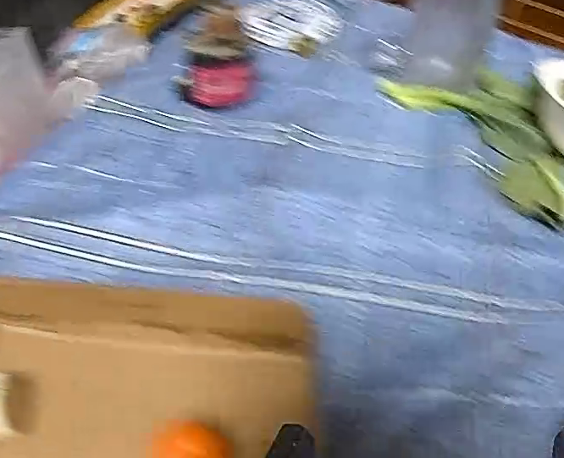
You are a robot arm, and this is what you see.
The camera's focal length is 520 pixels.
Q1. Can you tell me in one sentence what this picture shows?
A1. A blurry view of a table covered with a striped cloth, with a brown board or box holding a round orange item at the lower left, and leafy greens, a jar and other items toward the back.

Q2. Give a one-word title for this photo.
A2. Tabletop

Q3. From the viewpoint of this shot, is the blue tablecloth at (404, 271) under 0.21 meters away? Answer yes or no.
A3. no

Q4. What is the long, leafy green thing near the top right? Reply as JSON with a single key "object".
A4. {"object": "leafy green vegetable"}

